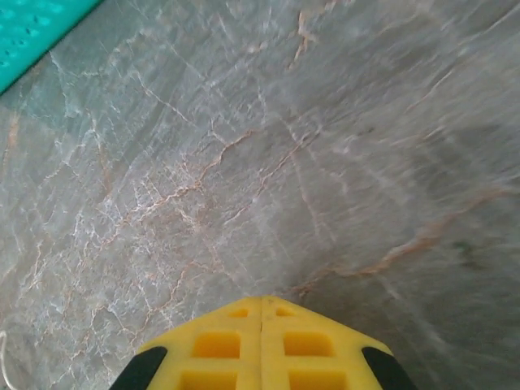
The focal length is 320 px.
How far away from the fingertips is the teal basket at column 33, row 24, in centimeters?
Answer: around 15 cm
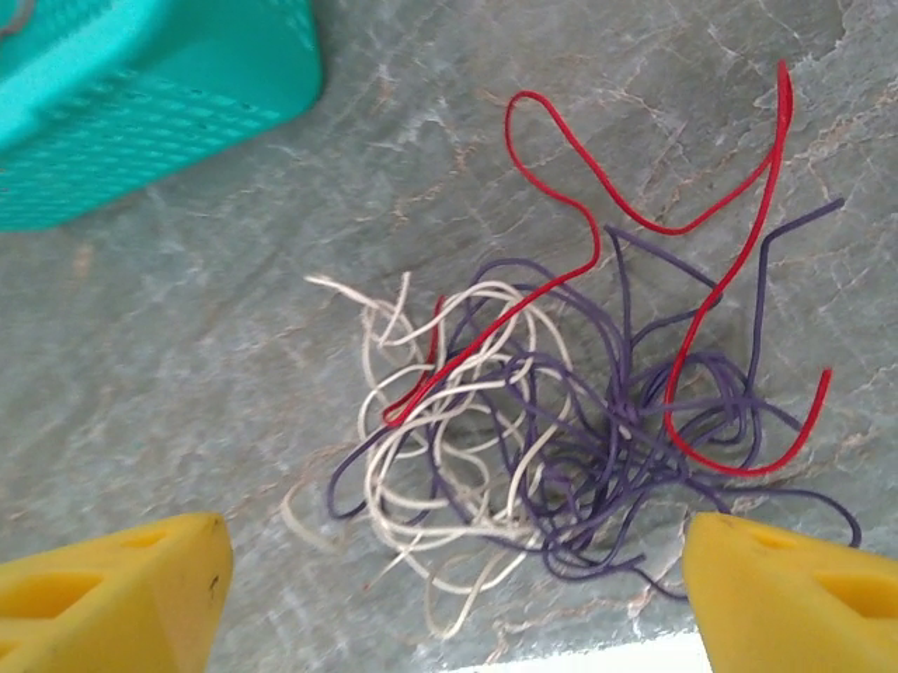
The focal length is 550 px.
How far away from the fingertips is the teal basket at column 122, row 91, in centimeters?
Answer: around 17 cm
